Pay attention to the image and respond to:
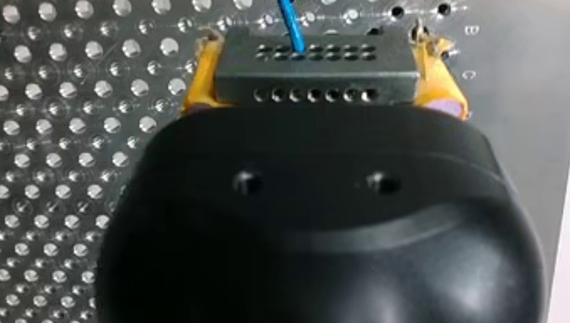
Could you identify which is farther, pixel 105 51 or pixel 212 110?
pixel 105 51

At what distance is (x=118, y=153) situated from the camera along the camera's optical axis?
282mm

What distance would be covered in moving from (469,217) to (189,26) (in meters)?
0.204

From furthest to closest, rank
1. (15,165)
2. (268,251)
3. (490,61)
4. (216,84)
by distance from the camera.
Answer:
1. (15,165)
2. (490,61)
3. (216,84)
4. (268,251)

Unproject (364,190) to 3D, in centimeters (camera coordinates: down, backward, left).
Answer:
(0.4, -7.3, -1.1)

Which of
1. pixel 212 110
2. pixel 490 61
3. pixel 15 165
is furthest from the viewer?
pixel 15 165

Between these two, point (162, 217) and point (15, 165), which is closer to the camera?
point (162, 217)

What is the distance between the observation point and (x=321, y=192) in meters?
0.073

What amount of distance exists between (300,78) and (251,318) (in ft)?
0.218

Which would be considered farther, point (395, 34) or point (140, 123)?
point (140, 123)

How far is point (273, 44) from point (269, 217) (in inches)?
2.83

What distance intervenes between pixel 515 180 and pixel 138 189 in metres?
0.221

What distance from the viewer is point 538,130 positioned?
0.240m

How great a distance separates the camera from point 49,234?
314 millimetres

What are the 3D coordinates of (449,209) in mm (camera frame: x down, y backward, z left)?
(7, -71, -23)

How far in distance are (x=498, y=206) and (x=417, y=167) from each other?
1.3 centimetres

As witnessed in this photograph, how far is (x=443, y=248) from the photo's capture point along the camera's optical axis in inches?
2.73

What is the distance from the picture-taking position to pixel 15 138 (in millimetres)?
289

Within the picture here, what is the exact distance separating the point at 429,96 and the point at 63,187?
243 mm

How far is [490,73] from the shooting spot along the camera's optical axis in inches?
9.14

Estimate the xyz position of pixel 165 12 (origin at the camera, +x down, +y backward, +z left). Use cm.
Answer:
(-7.2, -24.5, 5.8)

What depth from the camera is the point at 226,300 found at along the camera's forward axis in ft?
0.222

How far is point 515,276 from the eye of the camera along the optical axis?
74 mm
